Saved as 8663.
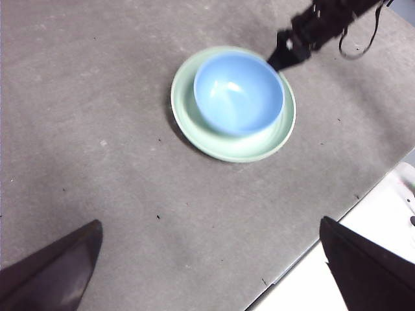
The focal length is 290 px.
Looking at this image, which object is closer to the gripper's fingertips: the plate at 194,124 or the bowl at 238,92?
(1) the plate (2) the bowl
(1) the plate

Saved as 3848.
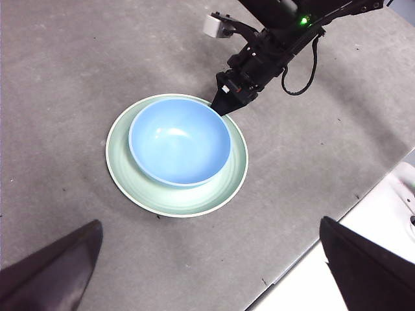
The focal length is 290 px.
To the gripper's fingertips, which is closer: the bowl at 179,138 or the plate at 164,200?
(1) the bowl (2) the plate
(2) the plate

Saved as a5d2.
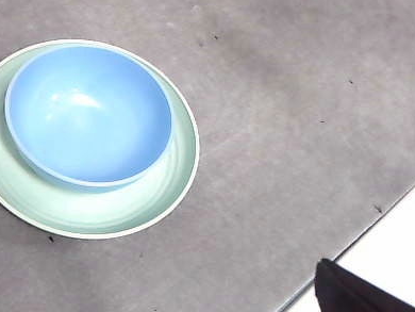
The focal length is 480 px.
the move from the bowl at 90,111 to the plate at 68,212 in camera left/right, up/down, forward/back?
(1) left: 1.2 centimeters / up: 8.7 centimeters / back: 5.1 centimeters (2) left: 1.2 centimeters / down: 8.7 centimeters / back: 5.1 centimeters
(2) left: 1.2 centimeters / down: 8.7 centimeters / back: 5.1 centimeters

